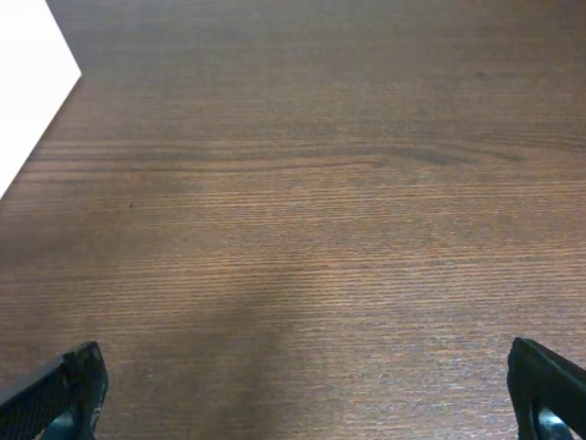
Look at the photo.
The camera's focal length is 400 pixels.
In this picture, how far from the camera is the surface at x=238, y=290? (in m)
Maybe 0.214 m.
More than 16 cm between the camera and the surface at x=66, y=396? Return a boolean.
False
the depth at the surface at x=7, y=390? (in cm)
About 7.1 cm from the camera.
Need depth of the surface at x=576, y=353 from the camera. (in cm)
Roughly 19.8 cm from the viewpoint.
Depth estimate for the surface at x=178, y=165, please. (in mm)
I'd say 262 mm.
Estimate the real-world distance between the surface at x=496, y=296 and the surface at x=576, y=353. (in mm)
They're about 45 mm apart.
